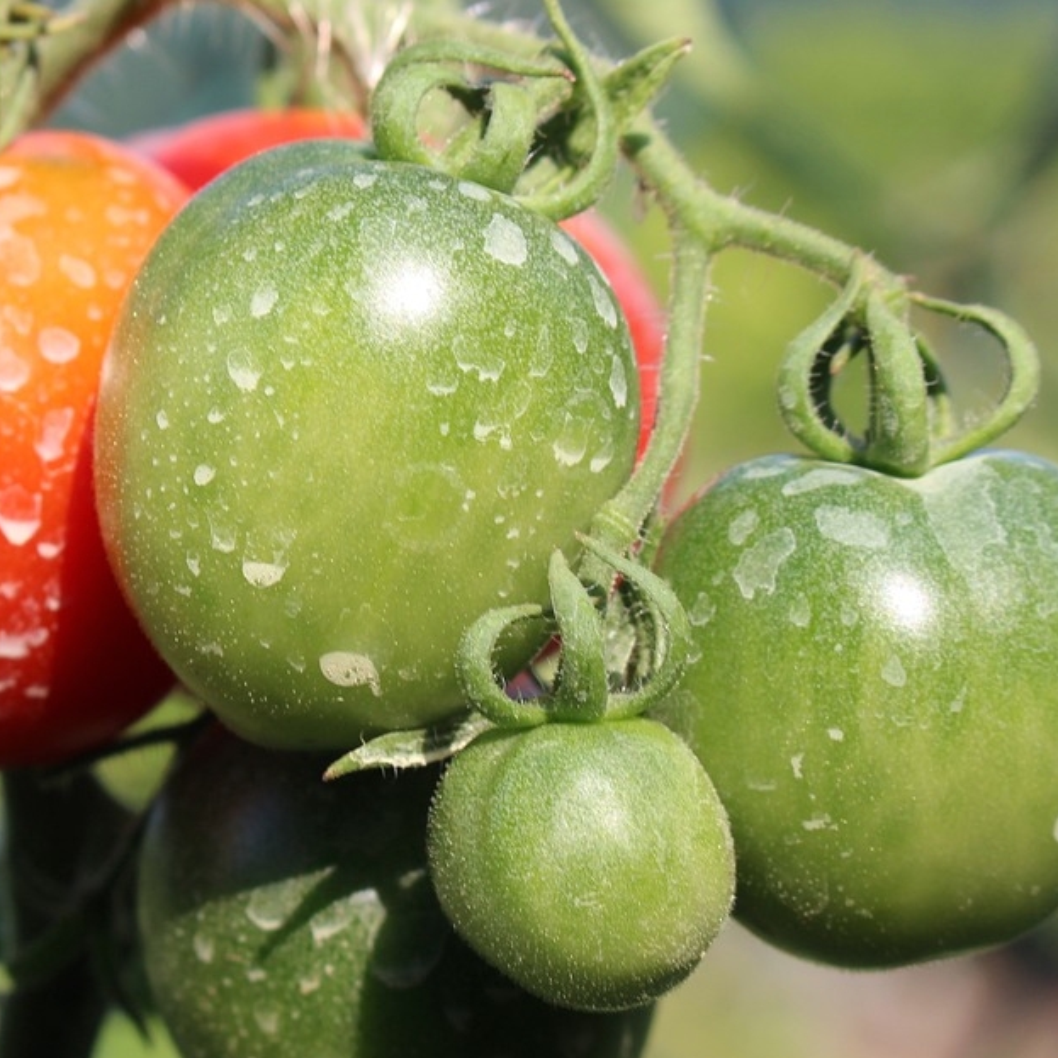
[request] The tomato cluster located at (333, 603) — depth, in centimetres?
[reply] 29.8 centimetres.
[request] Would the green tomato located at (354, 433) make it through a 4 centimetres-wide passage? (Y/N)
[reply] N.
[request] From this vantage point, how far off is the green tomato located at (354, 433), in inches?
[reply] 11.6 inches.
